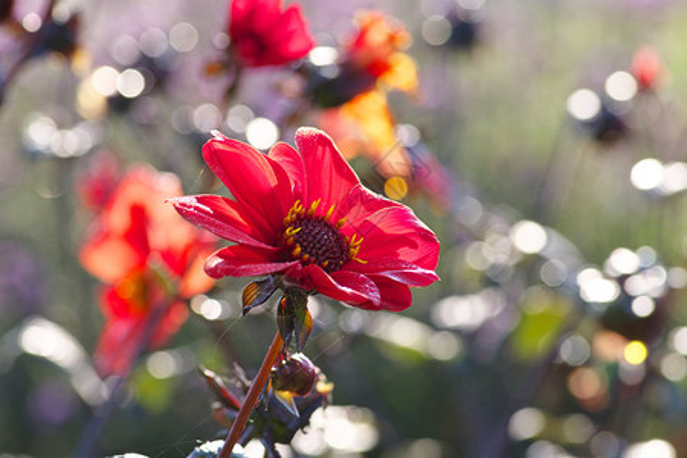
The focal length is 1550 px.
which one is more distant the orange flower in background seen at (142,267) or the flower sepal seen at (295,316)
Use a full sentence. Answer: Of the orange flower in background seen at (142,267) and the flower sepal seen at (295,316), the one farther from the camera is the orange flower in background.
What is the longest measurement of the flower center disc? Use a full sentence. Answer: A ruler laid along the flower center disc would read about 2.2 cm.
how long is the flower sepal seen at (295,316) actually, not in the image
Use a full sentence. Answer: The span of the flower sepal seen at (295,316) along its longest direction is 2.0 cm.
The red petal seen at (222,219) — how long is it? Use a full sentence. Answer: The actual length of the red petal seen at (222,219) is close to 3.4 cm.
